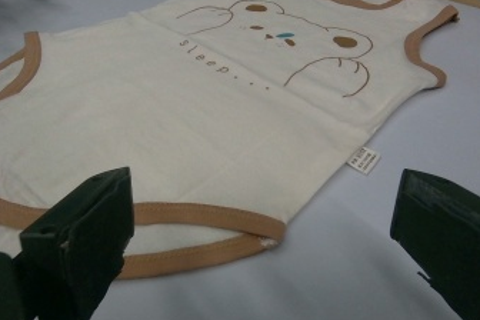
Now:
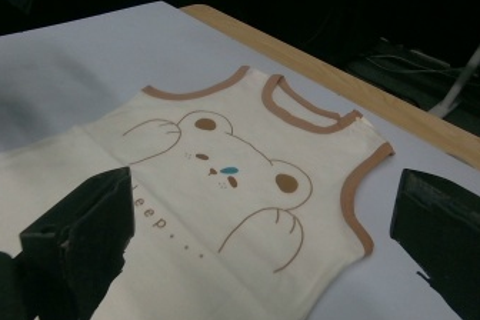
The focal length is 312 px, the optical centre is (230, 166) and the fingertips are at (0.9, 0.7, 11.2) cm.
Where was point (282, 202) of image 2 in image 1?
[343, 53]
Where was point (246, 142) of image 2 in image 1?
[299, 17]
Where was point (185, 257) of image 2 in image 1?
[251, 89]
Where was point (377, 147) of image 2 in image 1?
[439, 11]
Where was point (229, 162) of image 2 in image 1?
[284, 30]
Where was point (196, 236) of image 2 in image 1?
[260, 76]
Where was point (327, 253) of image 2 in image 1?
[397, 83]
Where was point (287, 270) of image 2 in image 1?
[356, 96]
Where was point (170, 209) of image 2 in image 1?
[232, 59]
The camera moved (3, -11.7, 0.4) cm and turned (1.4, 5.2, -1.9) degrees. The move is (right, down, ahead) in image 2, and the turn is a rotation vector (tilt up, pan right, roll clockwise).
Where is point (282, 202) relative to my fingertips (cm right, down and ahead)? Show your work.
Same point in image 1: (343, 53)
Lens distortion: small
With the camera's turn undone = (343, 53) rotated by (-1.4, -5.2, 1.9) degrees = (315, 68)
Shift in y = 68 − 202 = -134 px
Pixels from centre = 68 − 166 = -98 px
Depth = (focal length × move down − pixels from centre × move ahead) / shift = (312 × (-11.7) − (-98) × 0.4) / (-134) = (-3650.4 − (-39.2)) / (-134) = -3611.2 / (-134) = 26.9 cm
Right of the camera = (x − centre x) × depth / focal length = (282 − 230) × 26.9 / 312 = 4.5 cm
Down from the camera = (y − centre y) × depth / focal length = (202 − 166) × 26.9 / 312 = 3.1 cm
From the fingertips = (right, down, depth) − fingertips = (4.5, 3.1, 26.9) − (0.9, 0.7, 11.2) = (3.6, 2.4, 15.7) cm
Between the fingers? no
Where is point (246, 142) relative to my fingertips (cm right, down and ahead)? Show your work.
Same point in image 1: (299, 17)
Lens distortion: small
With the camera's turn undone = (299, 17) rotated by (-1.4, -5.2, 1.9) degrees = (274, 30)
Shift in y = 30 − 142 = -112 px
Pixels from centre = 30 − 166 = -136 px
Depth = (focal length × move down − pixels from centre × move ahead) / shift = (312 × (-11.7) − (-136) × 0.4) / (-112) = (-3650.4 − (-54.4)) / (-112) = -3596 / (-112) = 32.1 cm
Right of the camera = (x − centre x) × depth / focal length = (246 − 230) × 32.1 / 312 = 1.6 cm
Down from the camera = (y − centre y) × depth / focal length = (142 − 166) × 32.1 / 312 = -2.5 cm
From the fingertips = (right, down, depth) − fingertips = (1.6, -2.5, 32.1) − (0.9, 0.7, 11.2) = (0.7, -3.2, 20.9) cm
Between the fingers? no
